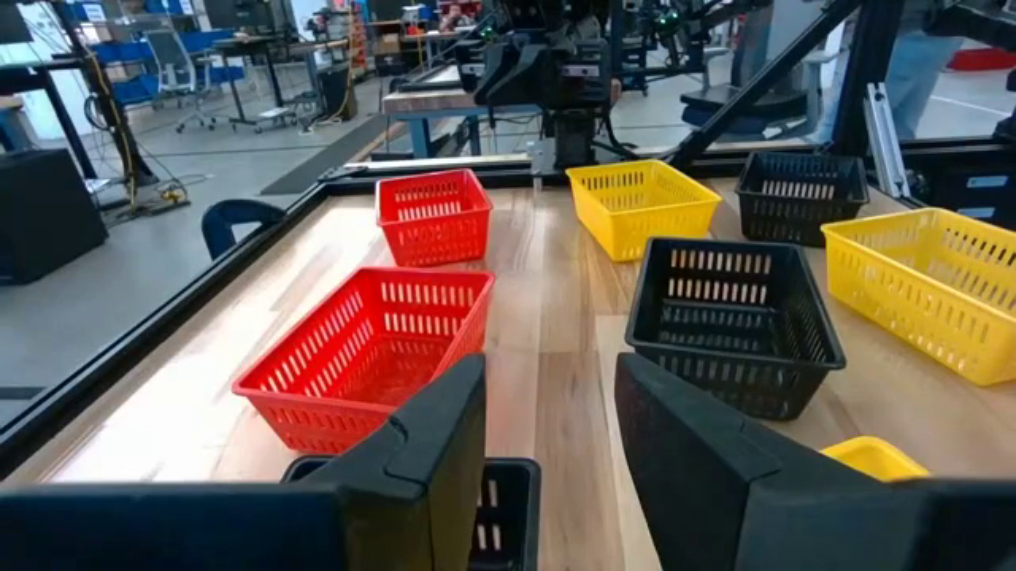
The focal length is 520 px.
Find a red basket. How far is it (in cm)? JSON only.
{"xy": [397, 324], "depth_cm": 41.0}
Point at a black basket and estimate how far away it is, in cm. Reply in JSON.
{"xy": [796, 205], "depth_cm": 50.3}
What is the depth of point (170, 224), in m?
3.441
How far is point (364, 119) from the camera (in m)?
4.673
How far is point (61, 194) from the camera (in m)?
2.979
